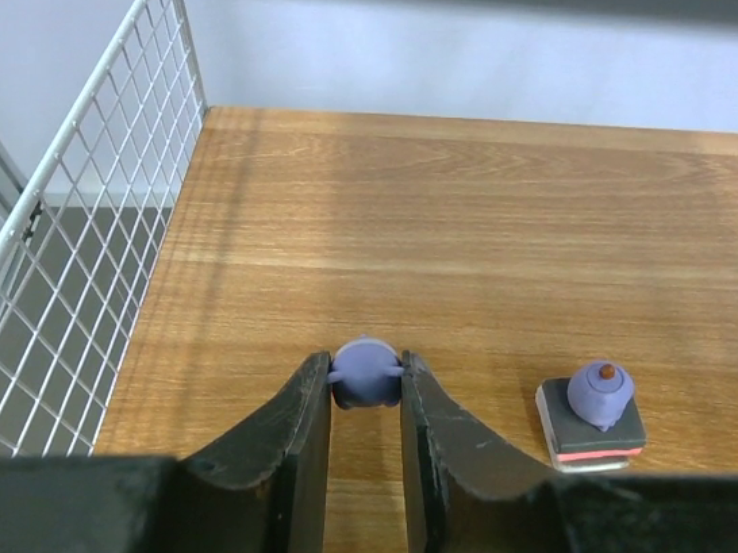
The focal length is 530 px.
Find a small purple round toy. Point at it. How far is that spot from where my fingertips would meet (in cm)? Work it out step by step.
Where the fingertips would meet: at (364, 359), depth ≈ 14.9 cm
Small purple round toy: at (364, 375), depth ≈ 13.4 cm
Ahead = object depth − fingertip depth = 13.4 − 14.9 = -1.5 cm
Right of the fingertips ≈ 0.0 cm
Down from the fingertips ≈ 0.2 cm
Straight-line distance = √(ahead² + right² + down²) = √((-1.5)² + 0.0² + 0.2²) = 1.5 cm
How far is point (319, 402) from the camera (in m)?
0.10
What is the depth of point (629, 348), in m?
0.18
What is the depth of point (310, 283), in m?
0.19
